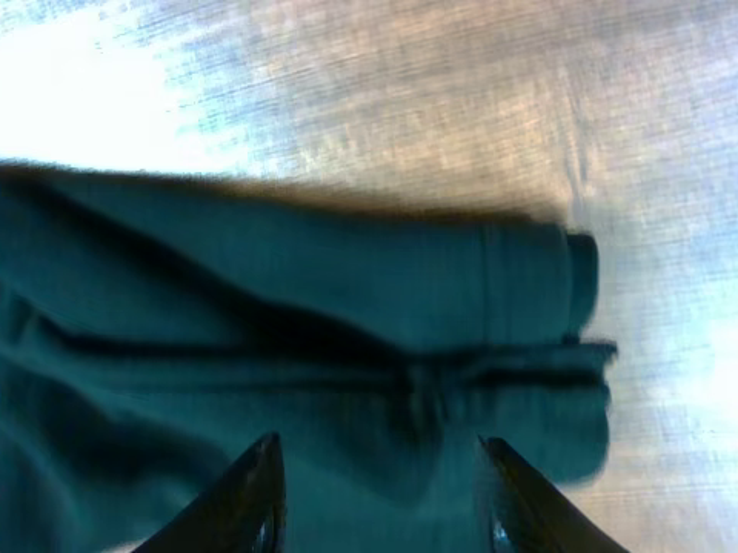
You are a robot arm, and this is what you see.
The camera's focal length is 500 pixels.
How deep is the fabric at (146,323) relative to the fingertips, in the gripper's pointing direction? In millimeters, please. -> ~54 mm
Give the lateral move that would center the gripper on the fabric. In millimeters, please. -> left 72 mm
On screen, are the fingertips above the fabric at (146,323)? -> no
